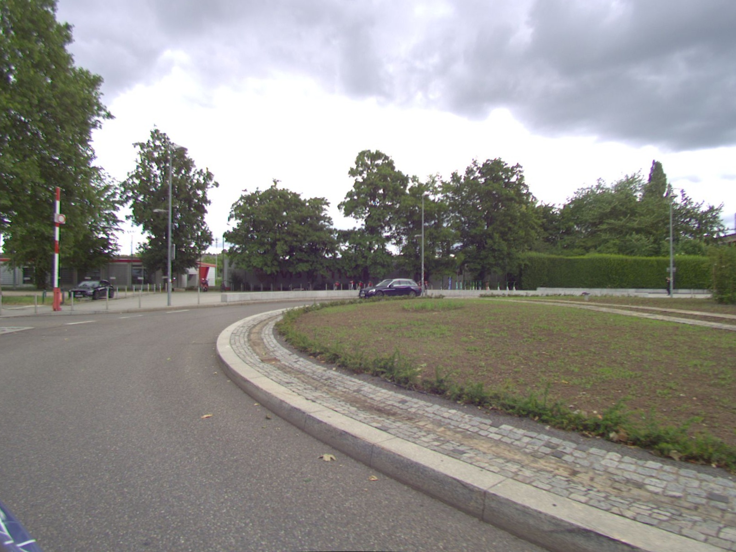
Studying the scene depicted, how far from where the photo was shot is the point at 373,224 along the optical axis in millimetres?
48228

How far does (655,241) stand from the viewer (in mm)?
57513

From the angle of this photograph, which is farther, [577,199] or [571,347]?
[577,199]

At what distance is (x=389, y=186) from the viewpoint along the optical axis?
47983 millimetres

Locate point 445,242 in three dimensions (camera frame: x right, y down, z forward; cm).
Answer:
(821, -352, 4937)

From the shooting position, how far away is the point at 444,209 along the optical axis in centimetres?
4801

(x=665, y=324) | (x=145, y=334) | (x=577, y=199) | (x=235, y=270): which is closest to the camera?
(x=665, y=324)

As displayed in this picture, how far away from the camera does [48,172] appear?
27429 mm

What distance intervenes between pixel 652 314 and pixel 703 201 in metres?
59.1

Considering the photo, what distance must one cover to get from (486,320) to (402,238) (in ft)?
132

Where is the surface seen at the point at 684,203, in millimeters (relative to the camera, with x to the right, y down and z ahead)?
(38779, -8693, 57575)

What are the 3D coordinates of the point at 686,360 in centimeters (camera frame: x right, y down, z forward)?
(422, 109, 625)

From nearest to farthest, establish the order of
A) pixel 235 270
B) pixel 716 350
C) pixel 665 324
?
1. pixel 716 350
2. pixel 665 324
3. pixel 235 270

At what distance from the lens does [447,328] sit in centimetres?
999

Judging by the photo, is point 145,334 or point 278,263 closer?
point 145,334

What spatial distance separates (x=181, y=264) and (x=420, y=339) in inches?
1774

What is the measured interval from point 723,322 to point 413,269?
130 feet

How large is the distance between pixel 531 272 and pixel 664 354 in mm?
45461

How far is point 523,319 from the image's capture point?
1085 cm

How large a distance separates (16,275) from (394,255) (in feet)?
141

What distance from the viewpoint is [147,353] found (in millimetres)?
9610

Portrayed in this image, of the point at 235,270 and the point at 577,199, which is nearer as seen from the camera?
the point at 235,270

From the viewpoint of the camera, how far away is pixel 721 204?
187 feet
